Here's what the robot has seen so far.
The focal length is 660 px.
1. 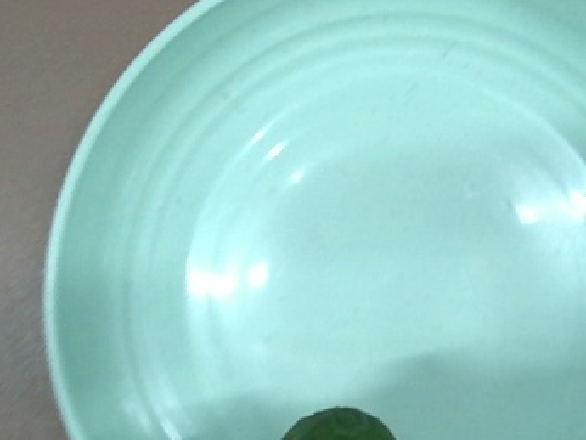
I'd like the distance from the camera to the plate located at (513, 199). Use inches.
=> Approx. 7.7 inches.
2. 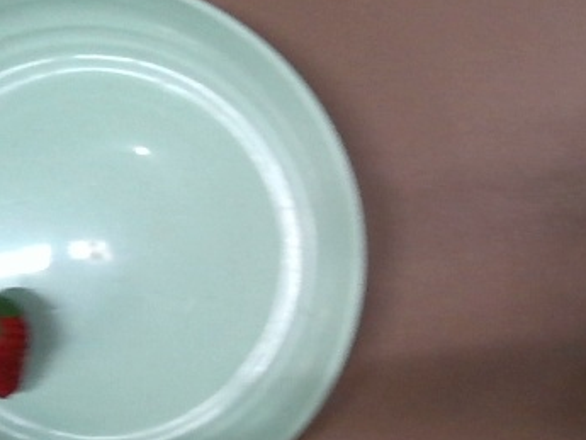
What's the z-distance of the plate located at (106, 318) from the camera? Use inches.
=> Approx. 10.3 inches.
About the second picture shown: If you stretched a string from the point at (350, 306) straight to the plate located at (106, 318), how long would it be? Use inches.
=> Approx. 3.7 inches.
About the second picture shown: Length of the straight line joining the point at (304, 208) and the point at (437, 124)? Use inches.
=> Approx. 2.6 inches.
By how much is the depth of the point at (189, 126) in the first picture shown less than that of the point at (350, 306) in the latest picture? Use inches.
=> 1.7 inches.
